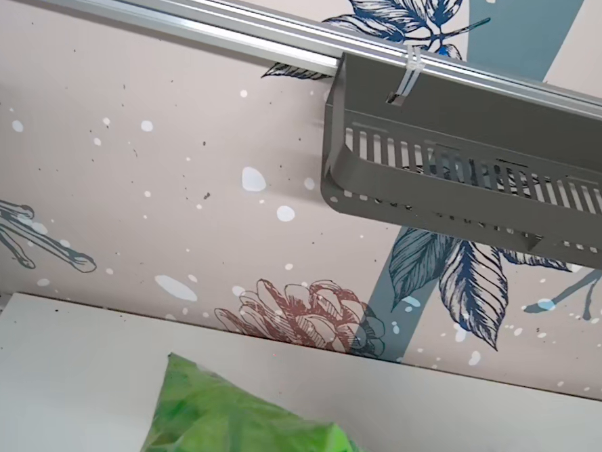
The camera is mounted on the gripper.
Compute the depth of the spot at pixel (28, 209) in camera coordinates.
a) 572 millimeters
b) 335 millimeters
a) 572 millimeters
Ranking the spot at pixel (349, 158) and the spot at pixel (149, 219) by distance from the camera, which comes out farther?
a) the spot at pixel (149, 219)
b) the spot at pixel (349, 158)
a) the spot at pixel (149, 219)
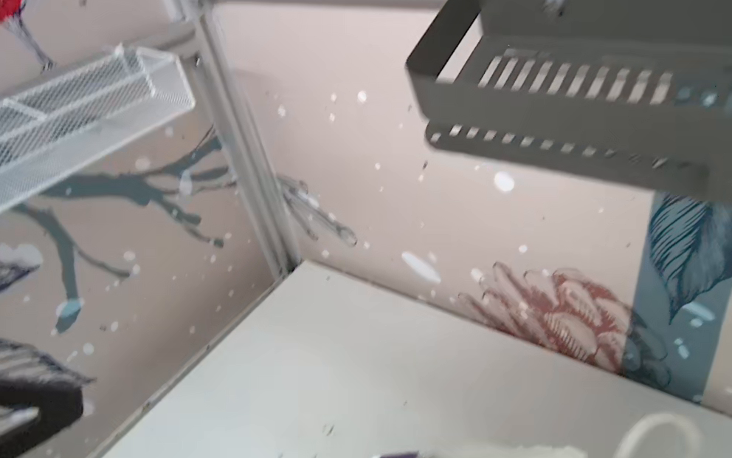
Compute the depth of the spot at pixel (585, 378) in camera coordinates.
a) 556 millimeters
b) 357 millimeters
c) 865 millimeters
a) 556 millimeters
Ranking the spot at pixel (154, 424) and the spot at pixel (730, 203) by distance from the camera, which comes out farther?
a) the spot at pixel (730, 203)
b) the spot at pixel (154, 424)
b) the spot at pixel (154, 424)
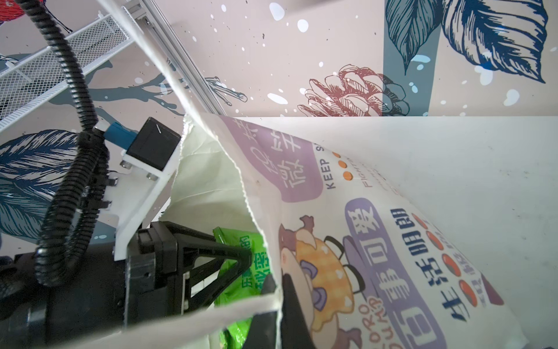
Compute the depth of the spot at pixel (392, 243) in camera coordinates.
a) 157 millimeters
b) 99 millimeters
a) 157 millimeters
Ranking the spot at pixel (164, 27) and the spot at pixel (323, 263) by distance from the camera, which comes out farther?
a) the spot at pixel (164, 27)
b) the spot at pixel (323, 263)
a) the spot at pixel (164, 27)
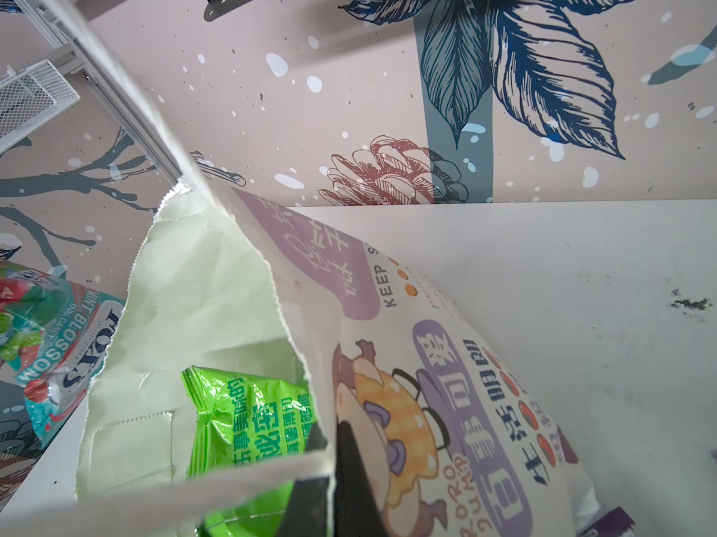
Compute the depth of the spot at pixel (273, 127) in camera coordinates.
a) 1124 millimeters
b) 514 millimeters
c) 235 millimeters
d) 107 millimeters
b) 514 millimeters
